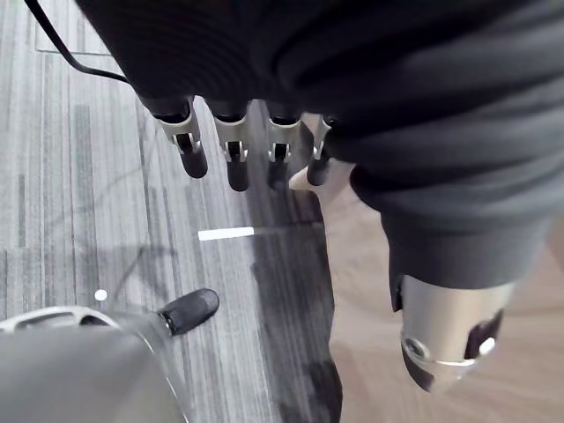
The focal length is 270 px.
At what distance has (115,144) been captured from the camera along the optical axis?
0.592 metres

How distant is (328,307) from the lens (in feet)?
2.105

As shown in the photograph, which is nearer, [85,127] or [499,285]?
[499,285]

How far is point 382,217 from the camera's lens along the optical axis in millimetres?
68

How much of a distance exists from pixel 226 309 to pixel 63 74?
64.0 cm

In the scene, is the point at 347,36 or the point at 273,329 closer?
the point at 347,36

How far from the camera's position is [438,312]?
68 mm

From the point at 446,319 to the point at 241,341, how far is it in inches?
22.33

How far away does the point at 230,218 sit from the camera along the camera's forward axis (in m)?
0.626

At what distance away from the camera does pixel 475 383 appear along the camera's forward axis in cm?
23.8

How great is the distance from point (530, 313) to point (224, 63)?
10.09 inches

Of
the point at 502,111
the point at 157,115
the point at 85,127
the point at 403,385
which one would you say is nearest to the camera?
the point at 502,111

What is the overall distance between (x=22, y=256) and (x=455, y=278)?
26.85 inches

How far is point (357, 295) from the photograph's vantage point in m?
0.434

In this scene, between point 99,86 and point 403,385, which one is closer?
point 403,385

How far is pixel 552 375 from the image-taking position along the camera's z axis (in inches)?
7.24

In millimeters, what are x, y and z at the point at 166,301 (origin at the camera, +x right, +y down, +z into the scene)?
(-248, 166, 542)

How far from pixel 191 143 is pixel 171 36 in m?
0.086

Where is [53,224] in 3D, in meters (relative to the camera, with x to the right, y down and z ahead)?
(-0.456, 0.008, 0.519)

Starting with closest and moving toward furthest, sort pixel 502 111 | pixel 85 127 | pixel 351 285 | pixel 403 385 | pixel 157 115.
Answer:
pixel 502 111, pixel 157 115, pixel 403 385, pixel 351 285, pixel 85 127

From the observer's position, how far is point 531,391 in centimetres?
19.5

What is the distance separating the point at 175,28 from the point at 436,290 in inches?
3.37

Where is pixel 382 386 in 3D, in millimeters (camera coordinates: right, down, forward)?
(131, 232, 373)
